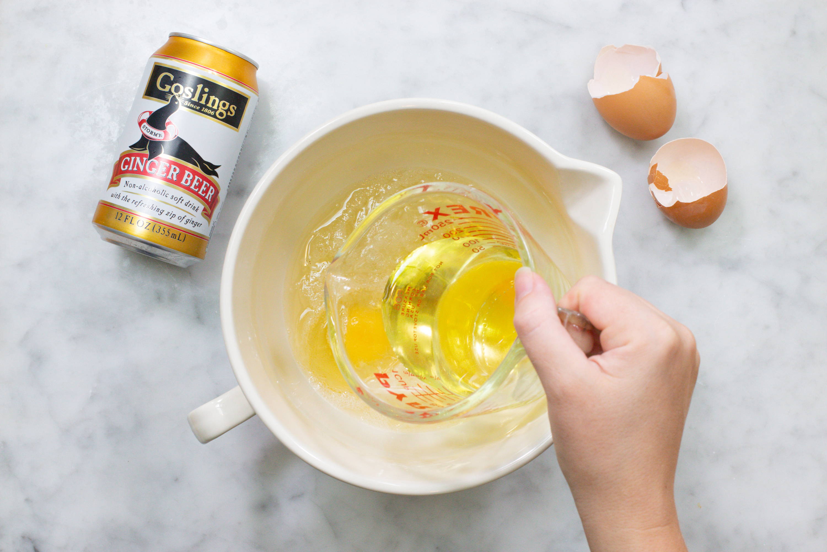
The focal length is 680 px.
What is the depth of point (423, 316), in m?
0.352
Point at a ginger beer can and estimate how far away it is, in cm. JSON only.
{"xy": [178, 150], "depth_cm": 33.8}
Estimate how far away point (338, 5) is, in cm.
39.3
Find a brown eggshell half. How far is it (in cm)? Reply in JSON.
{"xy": [689, 182], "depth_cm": 39.5}
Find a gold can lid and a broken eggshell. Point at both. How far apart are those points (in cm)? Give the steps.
Gold can lid: at (215, 45), depth ≈ 33.7 cm
Broken eggshell: at (633, 91), depth ≈ 37.0 cm
Difference in the image plane ≈ 22.0 cm
Depth difference = 37.0 − 33.7 = 3.3 cm
Distance = √(difference in the image plane² + depth difference²) = √(22.0² + 3.3²) = 22.2 cm
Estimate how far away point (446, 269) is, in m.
0.350
